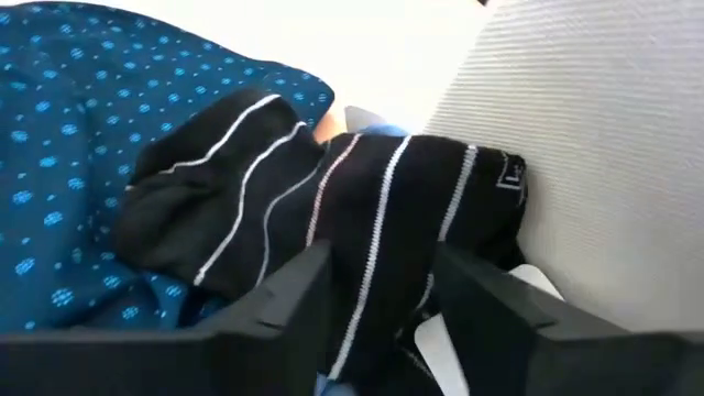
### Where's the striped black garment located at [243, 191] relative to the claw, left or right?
left

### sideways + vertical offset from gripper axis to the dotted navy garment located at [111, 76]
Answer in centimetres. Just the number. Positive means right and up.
[-13.6, 5.0]

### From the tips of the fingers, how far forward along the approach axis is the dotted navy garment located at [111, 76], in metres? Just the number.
0.102

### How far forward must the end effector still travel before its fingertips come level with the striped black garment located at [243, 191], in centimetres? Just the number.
3.5

